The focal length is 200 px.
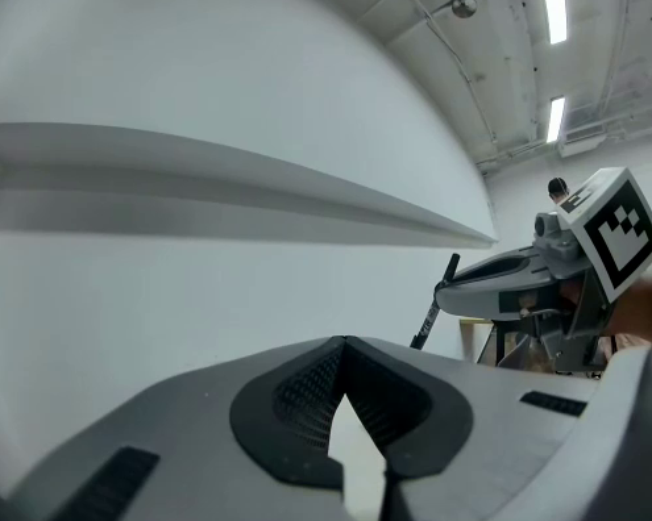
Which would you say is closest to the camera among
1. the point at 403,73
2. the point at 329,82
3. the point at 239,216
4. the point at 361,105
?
the point at 239,216

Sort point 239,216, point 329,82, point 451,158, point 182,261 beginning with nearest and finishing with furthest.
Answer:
point 182,261, point 239,216, point 329,82, point 451,158

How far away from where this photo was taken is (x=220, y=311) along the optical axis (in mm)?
435

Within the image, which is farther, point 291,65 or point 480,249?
point 480,249

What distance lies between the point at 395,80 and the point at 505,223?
12.906 ft

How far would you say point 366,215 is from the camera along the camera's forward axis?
792mm

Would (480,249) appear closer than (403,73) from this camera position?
No

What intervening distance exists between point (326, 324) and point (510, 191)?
4.728m

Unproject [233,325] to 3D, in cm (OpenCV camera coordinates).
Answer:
(-22.0, 15.7, 45.1)

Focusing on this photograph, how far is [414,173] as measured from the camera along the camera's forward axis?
2.674 feet

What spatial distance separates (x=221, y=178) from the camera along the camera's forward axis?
1.427 ft

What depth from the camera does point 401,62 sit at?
3.986 ft

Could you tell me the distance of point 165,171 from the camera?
14.13 inches

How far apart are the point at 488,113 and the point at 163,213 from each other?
3.630m

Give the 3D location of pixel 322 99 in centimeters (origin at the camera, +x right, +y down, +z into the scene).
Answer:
(-2.1, -48.2, 48.7)

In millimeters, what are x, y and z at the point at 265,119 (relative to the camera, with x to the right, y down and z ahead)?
(-139, -306, 367)

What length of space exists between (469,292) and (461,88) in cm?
274.6

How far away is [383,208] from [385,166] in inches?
7.38

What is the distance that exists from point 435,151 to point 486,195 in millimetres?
3006

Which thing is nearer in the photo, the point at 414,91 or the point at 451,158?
the point at 414,91

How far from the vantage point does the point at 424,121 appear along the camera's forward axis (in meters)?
1.153

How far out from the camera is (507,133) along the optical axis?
6.958 feet

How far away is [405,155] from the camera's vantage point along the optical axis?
78.4 cm
